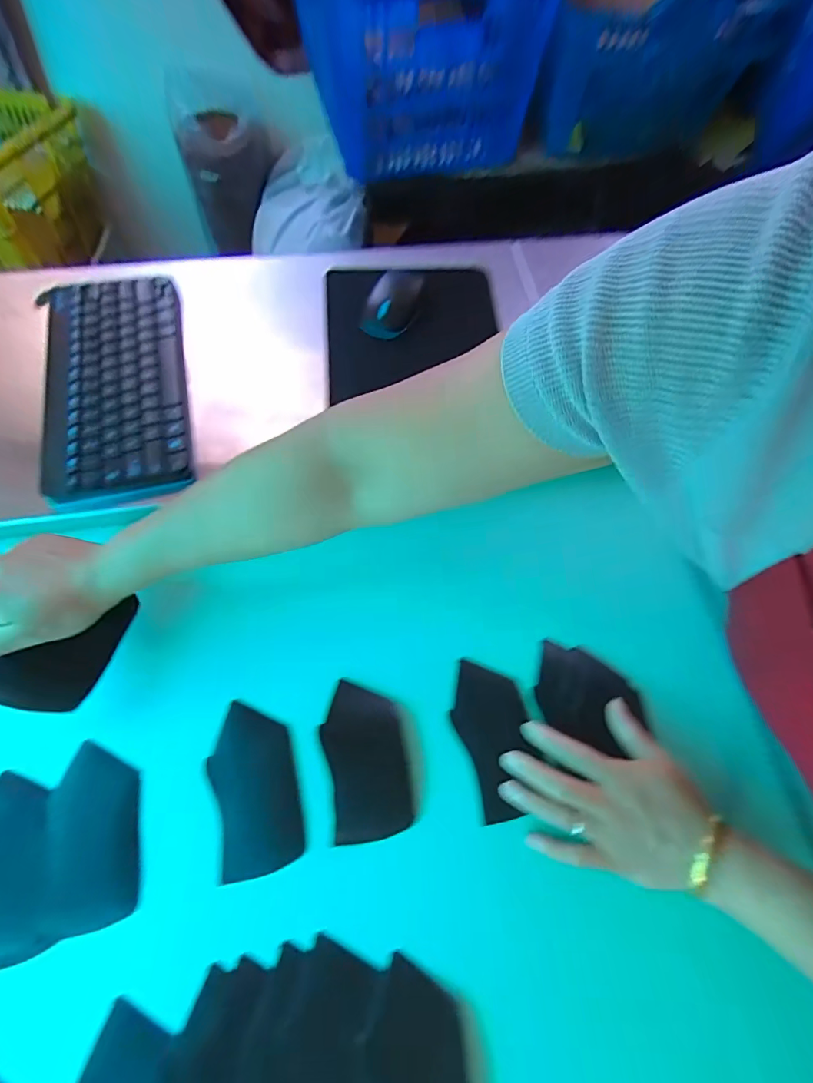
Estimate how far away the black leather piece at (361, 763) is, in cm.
39.6
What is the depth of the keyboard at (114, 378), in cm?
48.9
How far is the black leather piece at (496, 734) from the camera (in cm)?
40.8
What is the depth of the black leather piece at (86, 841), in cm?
37.1
